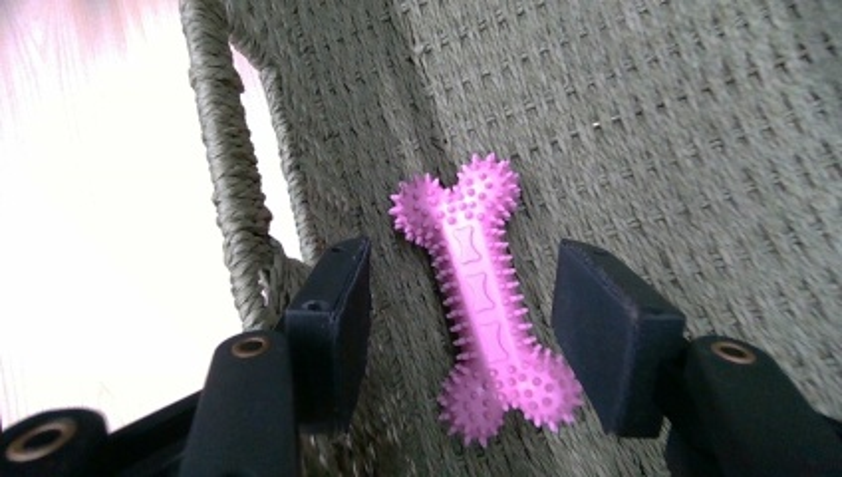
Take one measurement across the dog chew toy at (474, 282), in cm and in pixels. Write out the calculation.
True size ≈ 9.3 cm
Edges: (446, 189), (512, 406)
Size in the image = √((512 - 446)² + (406 - 189)²) = 227 px
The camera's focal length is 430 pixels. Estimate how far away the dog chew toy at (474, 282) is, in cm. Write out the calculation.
Distance = focal length × true size / size in the image = 430 × 9.3 / 227 = 17.6 cm
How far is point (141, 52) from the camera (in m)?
0.28
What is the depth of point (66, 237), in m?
0.26
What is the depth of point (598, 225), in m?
0.20
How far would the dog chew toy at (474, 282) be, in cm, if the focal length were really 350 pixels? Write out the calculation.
Distance = focal length × true size / size in the image = 350 × 9.3 / 227 = 14.3 cm
